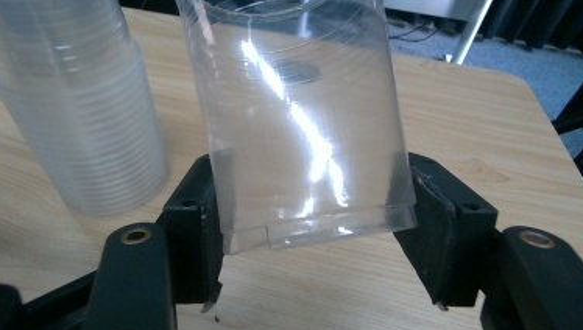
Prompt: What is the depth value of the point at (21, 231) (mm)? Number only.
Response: 197

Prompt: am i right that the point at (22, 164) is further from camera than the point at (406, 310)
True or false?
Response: True

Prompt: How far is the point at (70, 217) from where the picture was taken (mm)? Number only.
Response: 207

